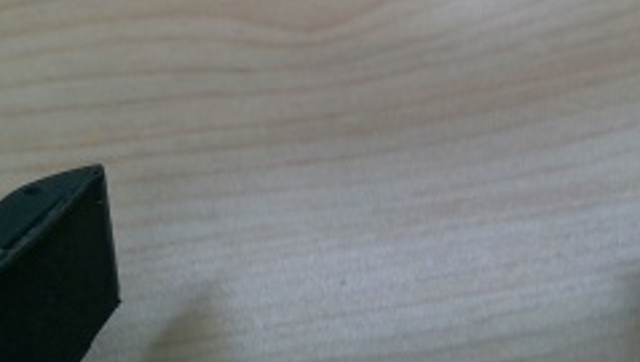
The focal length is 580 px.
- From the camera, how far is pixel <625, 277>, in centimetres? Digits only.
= 9.8
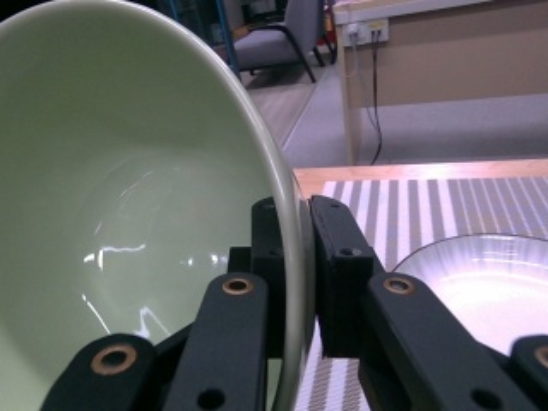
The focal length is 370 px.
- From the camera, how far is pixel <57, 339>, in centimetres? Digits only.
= 16.4
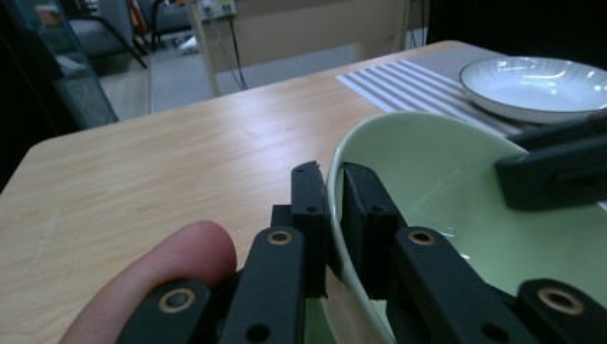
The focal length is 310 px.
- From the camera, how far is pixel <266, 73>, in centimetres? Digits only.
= 244.7
